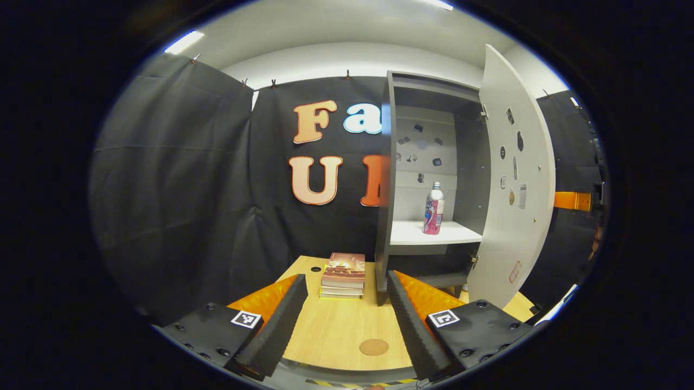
does the surface at [323, 237] sit closer to the lens than the surface at [437, 161] does
Return JSON.
Answer:
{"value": false}
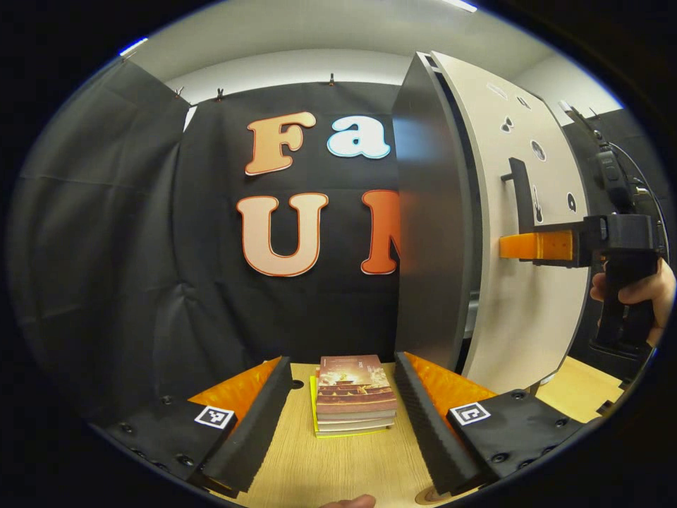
does the surface at [192, 198] sit closer to the lens than the tall cabinet at [436, 211] does
Return JSON.
Answer:
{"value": false}
